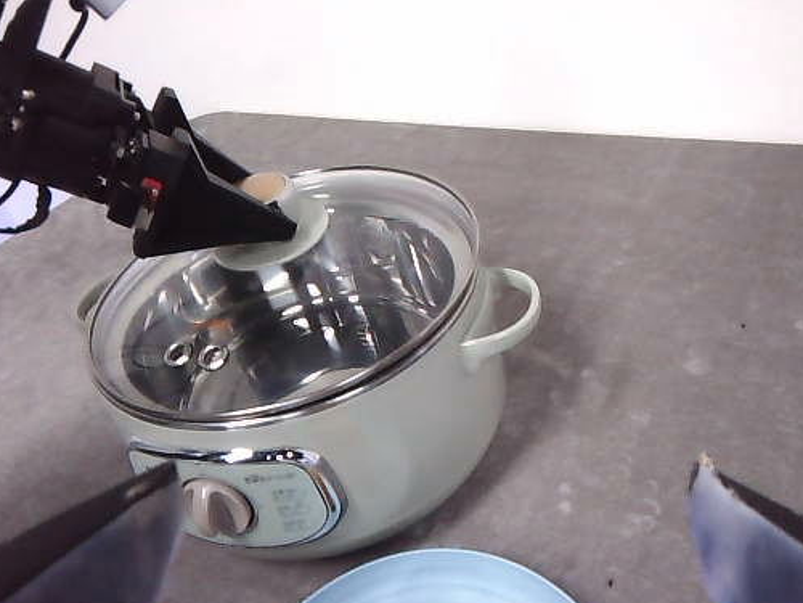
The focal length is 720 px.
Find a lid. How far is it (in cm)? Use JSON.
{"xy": [244, 332], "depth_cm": 51.1}
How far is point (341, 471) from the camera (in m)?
0.375
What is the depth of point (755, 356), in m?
0.512
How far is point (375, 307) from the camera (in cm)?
52.6
